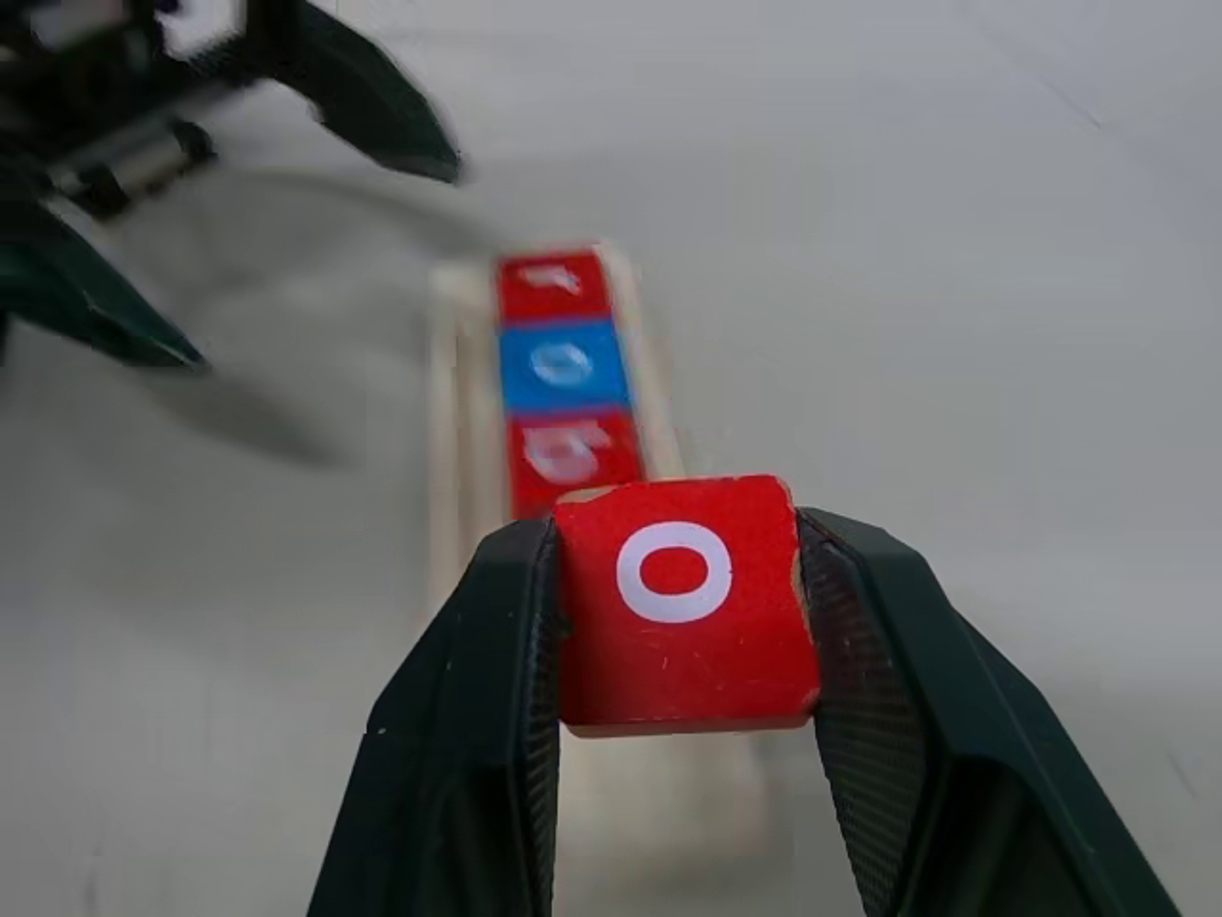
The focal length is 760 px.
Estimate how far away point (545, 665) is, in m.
0.073
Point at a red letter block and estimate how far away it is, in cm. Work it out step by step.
Pixel: (690, 639)
Opposite edges: (677, 483), (692, 731)
Span in the image = √((692 − 677)² + (731 − 483)²) = 248 px
Actual span ≈ 3.1 cm
Distance from the camera = focal length × actual span / span in the image = 760 × 3.1 / 248 = 9.5 cm
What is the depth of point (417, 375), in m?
0.206
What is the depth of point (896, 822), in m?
0.065
